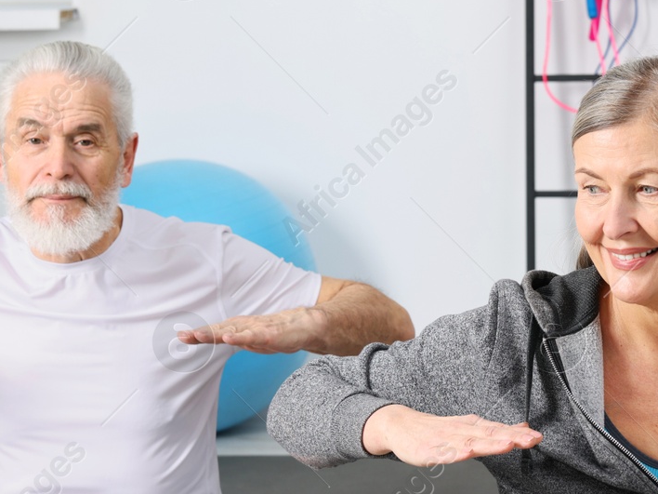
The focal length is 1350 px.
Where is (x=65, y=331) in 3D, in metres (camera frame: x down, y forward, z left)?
(0.12, 1.96, 0.38)

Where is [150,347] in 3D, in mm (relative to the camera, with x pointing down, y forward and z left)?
(143, 1959, 256)

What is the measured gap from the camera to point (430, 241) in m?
3.83

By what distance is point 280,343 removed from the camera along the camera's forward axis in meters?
1.94

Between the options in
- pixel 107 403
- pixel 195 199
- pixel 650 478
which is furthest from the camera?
pixel 195 199

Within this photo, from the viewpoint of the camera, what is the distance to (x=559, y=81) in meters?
3.69

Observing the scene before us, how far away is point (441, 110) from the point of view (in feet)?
12.3

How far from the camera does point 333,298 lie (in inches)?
82.7

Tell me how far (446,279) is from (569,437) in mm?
2317

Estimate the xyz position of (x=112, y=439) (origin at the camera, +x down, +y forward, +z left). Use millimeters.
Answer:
(267, 1914, 301)

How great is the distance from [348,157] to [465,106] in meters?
0.36

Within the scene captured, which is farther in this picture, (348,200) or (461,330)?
(348,200)

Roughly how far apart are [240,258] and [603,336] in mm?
675

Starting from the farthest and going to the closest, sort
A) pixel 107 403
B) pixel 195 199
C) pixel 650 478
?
pixel 195 199 > pixel 107 403 > pixel 650 478

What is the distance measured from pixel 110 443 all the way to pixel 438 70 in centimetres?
207

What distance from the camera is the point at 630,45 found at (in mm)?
3668

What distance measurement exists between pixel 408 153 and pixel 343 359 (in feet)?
6.99

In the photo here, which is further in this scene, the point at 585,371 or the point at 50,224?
the point at 50,224

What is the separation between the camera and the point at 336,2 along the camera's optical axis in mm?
3751

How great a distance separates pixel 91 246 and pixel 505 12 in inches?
78.6

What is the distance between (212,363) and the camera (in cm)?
196

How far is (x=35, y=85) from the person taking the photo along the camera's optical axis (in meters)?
1.99

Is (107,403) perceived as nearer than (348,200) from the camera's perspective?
Yes
